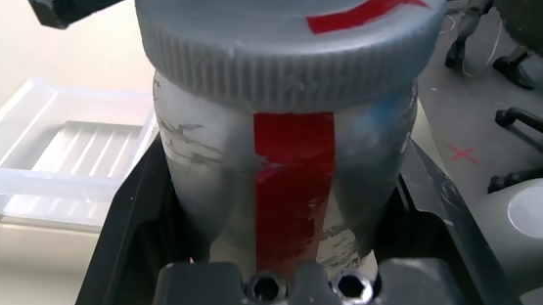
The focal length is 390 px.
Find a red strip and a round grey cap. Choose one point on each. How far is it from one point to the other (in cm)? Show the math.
Red strip: at (294, 142), depth ≈ 6.2 cm
Round grey cap: at (283, 21), depth ≈ 5.8 cm
Offset in the image plane ≈ 1.9 cm
Depth offset = 6.2 - 5.8 = 0.4 cm
Distance = sqrt(offset in the image plane^2 + depth offset^2) = sqrt(1.9^2 + 0.4^2) = 1.9 cm
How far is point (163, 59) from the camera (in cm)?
6.1
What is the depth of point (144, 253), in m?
0.076
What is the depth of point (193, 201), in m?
0.078
